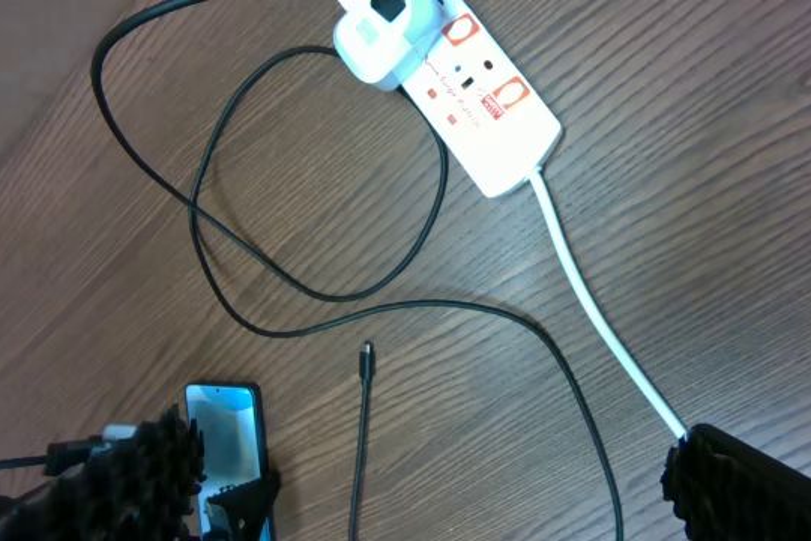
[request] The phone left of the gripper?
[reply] yes
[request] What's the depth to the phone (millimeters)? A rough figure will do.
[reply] 417
